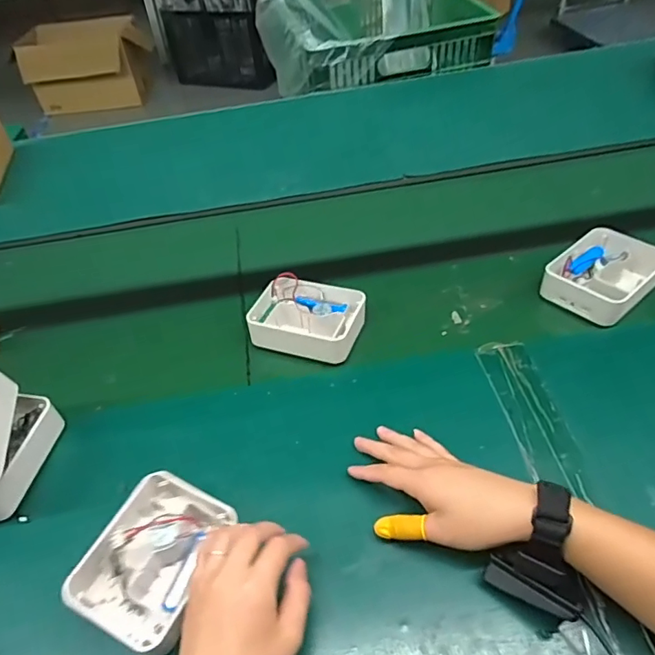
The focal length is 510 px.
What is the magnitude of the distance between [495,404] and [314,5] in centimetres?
155.5

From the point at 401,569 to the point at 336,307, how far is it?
1.060 ft

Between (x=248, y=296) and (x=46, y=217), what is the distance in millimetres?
447

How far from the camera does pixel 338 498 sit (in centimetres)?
47.8

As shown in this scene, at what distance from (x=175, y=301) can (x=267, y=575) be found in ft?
1.523

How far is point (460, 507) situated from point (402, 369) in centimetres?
21.2

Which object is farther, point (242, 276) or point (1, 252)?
point (1, 252)

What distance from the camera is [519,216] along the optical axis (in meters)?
0.849

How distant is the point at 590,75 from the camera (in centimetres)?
116.6

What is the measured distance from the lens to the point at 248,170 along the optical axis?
90.5cm

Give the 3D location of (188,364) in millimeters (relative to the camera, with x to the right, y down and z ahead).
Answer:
(-175, 48, 634)

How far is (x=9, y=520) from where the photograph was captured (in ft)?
1.558

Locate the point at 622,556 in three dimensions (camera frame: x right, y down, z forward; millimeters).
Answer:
(215, 169, 375)

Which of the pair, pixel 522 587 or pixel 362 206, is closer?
pixel 522 587

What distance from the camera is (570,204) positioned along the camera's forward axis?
848 mm

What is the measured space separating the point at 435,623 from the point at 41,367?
54.8 centimetres

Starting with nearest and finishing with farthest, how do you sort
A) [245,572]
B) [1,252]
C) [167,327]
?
1. [245,572]
2. [167,327]
3. [1,252]

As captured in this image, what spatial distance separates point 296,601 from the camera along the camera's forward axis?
0.371m

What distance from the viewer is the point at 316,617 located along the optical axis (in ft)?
1.357

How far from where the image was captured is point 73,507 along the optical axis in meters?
0.493

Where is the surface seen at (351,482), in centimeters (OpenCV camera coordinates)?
(2.2, 15.1, 48.6)

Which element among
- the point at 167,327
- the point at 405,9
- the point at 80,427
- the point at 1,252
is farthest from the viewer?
the point at 405,9
